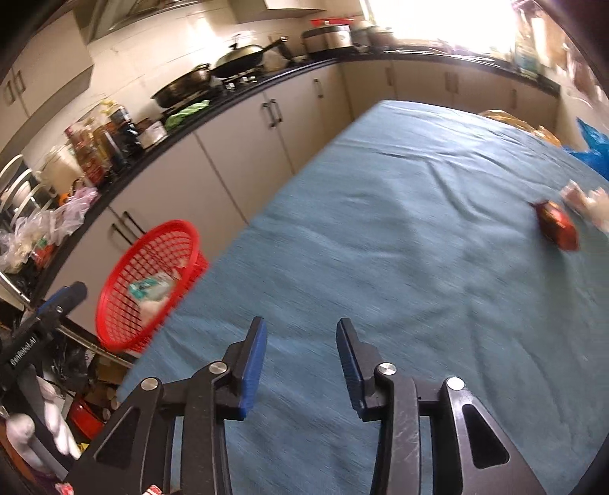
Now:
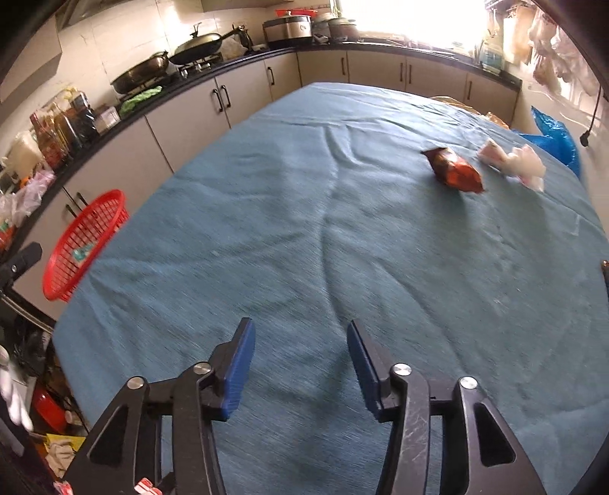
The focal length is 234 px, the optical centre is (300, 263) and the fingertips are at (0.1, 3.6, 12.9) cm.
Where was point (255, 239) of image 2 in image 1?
[402, 313]
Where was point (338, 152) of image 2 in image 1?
[453, 198]
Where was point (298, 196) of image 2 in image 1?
[434, 258]
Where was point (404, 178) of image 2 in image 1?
[518, 233]
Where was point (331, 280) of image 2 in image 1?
[482, 359]
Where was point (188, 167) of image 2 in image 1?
[283, 204]
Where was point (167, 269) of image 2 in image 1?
[293, 345]
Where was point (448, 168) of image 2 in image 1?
[558, 228]
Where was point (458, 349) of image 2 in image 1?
[559, 405]
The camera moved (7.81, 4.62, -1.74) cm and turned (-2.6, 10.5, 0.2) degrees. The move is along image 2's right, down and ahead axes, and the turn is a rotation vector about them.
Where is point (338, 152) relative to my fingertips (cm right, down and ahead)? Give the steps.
In image 1: (453, 198)
Lens distortion: too large to triangulate
Depth ≈ 23.9 cm
Right of the camera ≈ 4.3 cm
Down from the camera ≈ -12.4 cm
From the fingertips = (right, down, depth) - fingertips = (4.3, -12.4, 23.9) - (0.1, 3.6, 12.9) = (4.2, -16.0, 11.0) cm
Between the fingers? no
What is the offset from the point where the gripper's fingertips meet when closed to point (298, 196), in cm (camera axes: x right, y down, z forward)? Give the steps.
In image 1: (434, 258)
Lens distortion: too large to triangulate
Depth ≈ 20.1 cm
Right of the camera ≈ -0.1 cm
Down from the camera ≈ -5.9 cm
From the fingertips = (right, down, depth) - fingertips = (-0.1, -5.9, 20.1) - (0.1, 3.6, 12.9) = (-0.2, -9.5, 7.2) cm
Between the fingers? no
